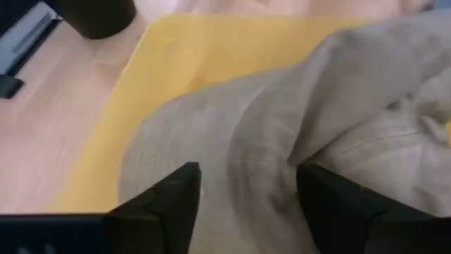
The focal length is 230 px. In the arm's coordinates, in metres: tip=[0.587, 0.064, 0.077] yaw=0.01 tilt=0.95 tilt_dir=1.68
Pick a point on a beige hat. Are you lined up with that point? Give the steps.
Beige hat: at (295, 141)
Spot straight below the gripper: (248, 166)
Gap right in the image: about 0.021 m
Gap up in the image: about 0.003 m
Image right, in the arm's axes = (cos(yaw), sin(yaw)) = (cos(0.01), sin(0.01)) = (1.000, 0.010)
Image up, in the arm's axes = (-sin(yaw), cos(yaw)) = (-0.010, 1.000)
Move = gap right * image right + gap up * image up = 0.021 * (1.000, 0.010) + 0.003 * (-0.010, 1.000) = (0.021, 0.003) m
New position = tip + move = (0.587, 0.064) + (0.021, 0.003) = (0.608, 0.067) m
Distance to move = sqrt(0.021^2 + 0.003^2) = 0.021 m
Lined up (within 0.02 m)? 0.021 >= 0.02, so no
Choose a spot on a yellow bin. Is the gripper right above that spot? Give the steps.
Yellow bin: at (182, 63)
Spot straight below the gripper: (248, 166)
Gap right in the image: about -0.057 m
Gap up in the image: about 0.121 m
Image right, in the arm's axes = (cos(yaw), sin(yaw)) = (cos(0.01), sin(0.01)) = (1.000, 0.010)
Image up, in the arm's axes = (-sin(yaw), cos(yaw)) = (-0.010, 1.000)
Move = gap right * image right + gap up * image up = -0.057 * (1.000, 0.010) + 0.121 * (-0.010, 1.000) = (-0.058, 0.120) m
New position = tip + move = (0.587, 0.064) + (-0.058, 0.120) = (0.529, 0.184) m
Distance to move = sqrt((-0.058)^2 + 0.120^2) = 0.133 m
Lined up (within 0.02 m)? 0.133 >= 0.02, so no
